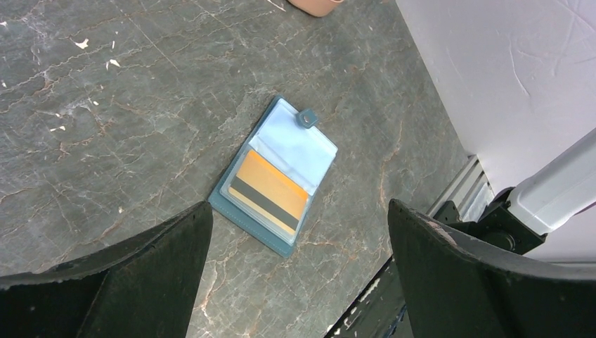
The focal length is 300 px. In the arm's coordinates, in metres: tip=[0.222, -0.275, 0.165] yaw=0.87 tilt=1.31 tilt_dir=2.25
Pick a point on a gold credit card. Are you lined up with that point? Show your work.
Gold credit card: at (261, 186)
Spot straight below the gripper: (194, 242)
Offset right in the picture ≈ 0.058 m
Offset up in the picture ≈ 0.059 m
Picture right, in the arm's axes = (cos(yaw), sin(yaw)) = (cos(0.87), sin(0.87)) = (0.645, 0.764)
Picture up, in the arm's axes = (-sin(yaw), cos(yaw)) = (-0.764, 0.645)
Move = offset right × picture right + offset up × picture up = 0.058 × (0.645, 0.764) + 0.059 × (-0.764, 0.645) = (-0.008, 0.082) m
Goal = tip + move = (0.222, -0.275) + (-0.008, 0.082) = (0.214, -0.193) m
Distance to move = √((-0.008)² + 0.082²) = 0.082 m
Lined up (within 0.02 m)? 0.082 ≥ 0.02, so no
